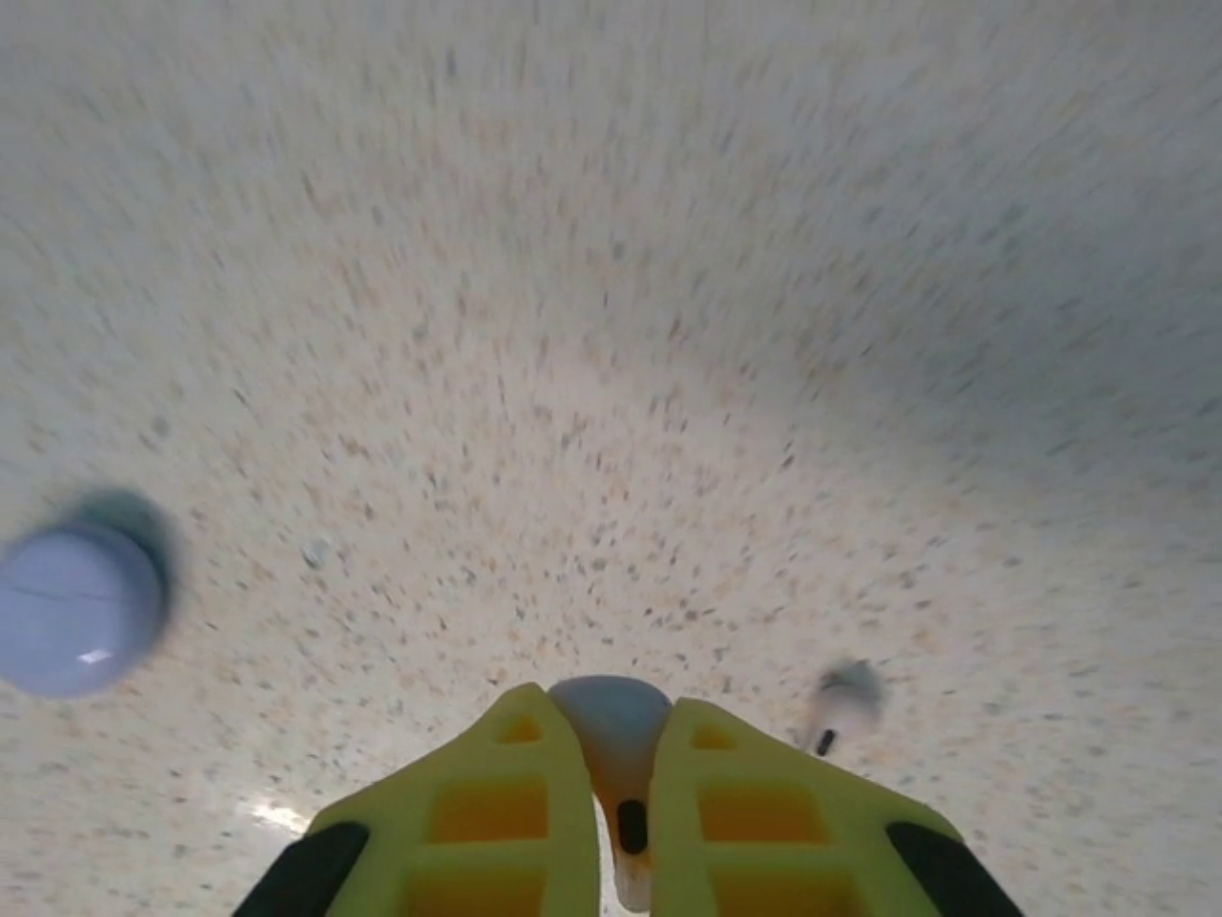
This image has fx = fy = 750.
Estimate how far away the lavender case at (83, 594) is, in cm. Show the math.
True span ≈ 4.8 cm
Opposite edges: (83, 524), (83, 694)
Span in pixels = 694 - 524 = 170 px
Distance from the camera = focal length × true span / span in pixels = 750 × 4.8 / 170 = 21.2 cm
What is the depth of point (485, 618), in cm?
21.1
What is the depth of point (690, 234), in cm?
21.5
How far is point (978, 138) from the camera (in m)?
0.209
